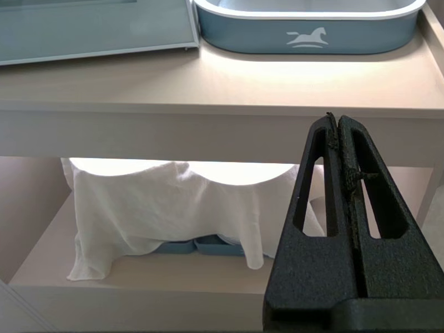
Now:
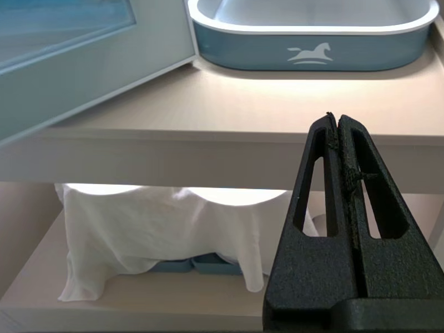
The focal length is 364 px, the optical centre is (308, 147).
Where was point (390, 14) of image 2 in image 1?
[382, 2]
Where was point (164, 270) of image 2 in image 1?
[168, 251]
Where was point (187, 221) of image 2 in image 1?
[191, 202]
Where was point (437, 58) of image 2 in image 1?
[424, 43]
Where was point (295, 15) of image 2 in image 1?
[293, 6]
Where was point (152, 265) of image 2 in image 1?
[157, 245]
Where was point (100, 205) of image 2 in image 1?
[108, 186]
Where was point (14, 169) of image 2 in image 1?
[33, 143]
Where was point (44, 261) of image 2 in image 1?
[52, 244]
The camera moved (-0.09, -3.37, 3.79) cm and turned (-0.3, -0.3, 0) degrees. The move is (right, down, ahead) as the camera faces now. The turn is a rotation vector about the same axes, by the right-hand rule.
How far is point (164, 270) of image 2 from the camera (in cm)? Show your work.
In image 1: (168, 251)
Lens distortion: small
Without the rotation = (168, 251) rotated by (0.3, 0.3, 0) degrees = (170, 249)
Shift in y = 249 − 270 = -21 px
Pixels from centre = 249 − 147 = 102 px
Depth = (focal length × move down − pixels from centre × move ahead) / shift = (364 × (-3.37) − 102 × 3.79) / (-21) = (-1226.68 − 386.58) / (-21) = -1613.26 / (-21) = 76.8 cm
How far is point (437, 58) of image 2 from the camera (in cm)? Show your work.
In image 1: (424, 43)
Lens distortion: small
Without the rotation = (424, 43) rotated by (0.3, 0.3, 0) degrees = (426, 41)
Shift in y = 41 − 58 = -17 px
Pixels from centre = 41 − 147 = -106 px
Depth = (focal length × move down − pixels from centre × move ahead) / shift = (364 × (-3.37) − (-106) × 3.79) / (-17) = (-1226.68 − (-401.74)) / (-17) = -824.94 / (-17) = 48.5 cm
